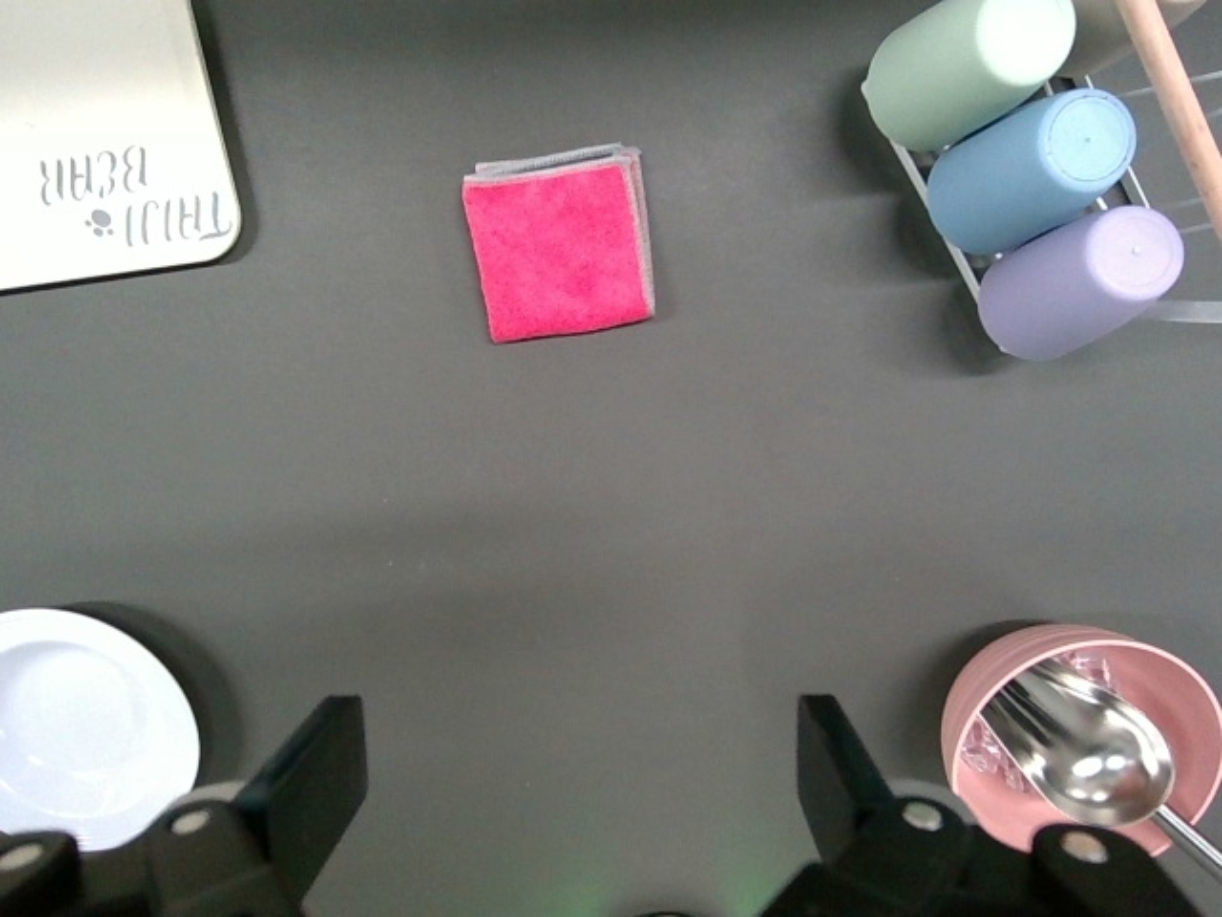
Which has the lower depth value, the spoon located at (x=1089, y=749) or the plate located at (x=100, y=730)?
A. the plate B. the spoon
B
